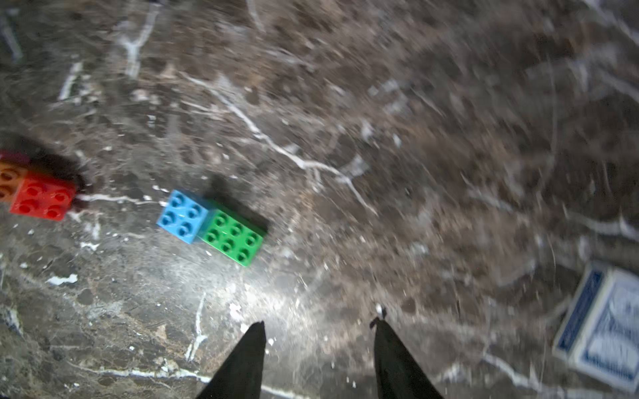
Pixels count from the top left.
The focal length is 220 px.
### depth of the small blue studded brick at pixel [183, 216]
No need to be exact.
7 in

